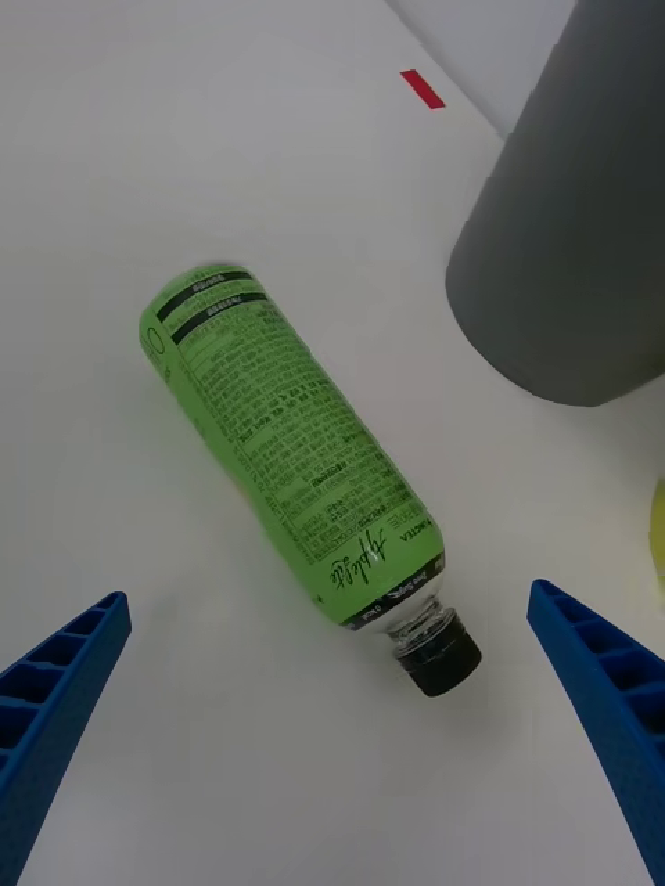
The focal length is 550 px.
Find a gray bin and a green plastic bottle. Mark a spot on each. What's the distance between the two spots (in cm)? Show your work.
Gray bin: pixel (583, 251), depth: about 25.4 cm
Green plastic bottle: pixel (291, 457), depth: about 21.4 cm
Offset across the image: about 16.5 cm
Depth offset = 25.4 - 21.4 = 4.0 cm
Total distance = sqrt(offset across the image^2 + depth offset^2) = sqrt(16.5^2 + 4.0^2) = 17.0 cm
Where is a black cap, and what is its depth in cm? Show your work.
Location: (441, 665)
Opposite edges: (414, 679), (472, 638)
Size in the image = sqrt((472 - 414)^2 + (679 - 638)^2) = 71 px
True size: about 2.9 cm
Distance from the camera = focal length * true size / size in the image = 550 * 2.9 / 71 = 22.5 cm
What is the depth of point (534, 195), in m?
0.26
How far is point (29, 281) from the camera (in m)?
0.28
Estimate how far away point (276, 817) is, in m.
0.21
